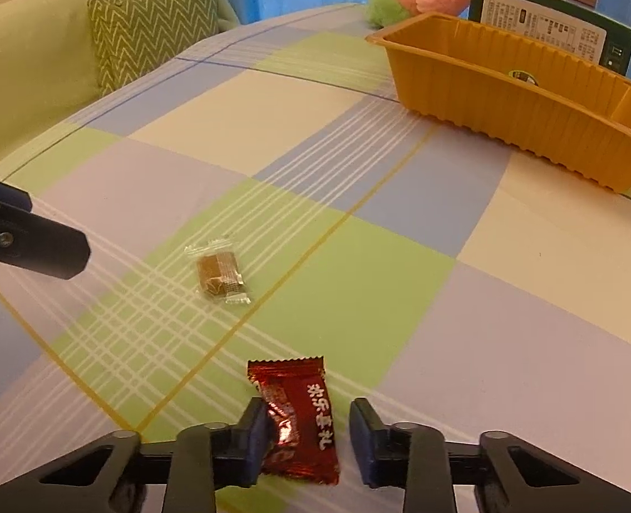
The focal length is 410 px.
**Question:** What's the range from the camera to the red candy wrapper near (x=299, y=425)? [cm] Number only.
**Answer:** 13.6

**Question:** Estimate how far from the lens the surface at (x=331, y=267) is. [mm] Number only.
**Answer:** 229

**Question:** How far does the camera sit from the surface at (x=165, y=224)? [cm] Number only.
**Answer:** 25.6

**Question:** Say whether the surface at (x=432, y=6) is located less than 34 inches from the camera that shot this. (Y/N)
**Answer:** Y

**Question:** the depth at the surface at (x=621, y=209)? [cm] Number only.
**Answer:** 27.8

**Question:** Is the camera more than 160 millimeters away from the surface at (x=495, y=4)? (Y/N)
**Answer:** Y

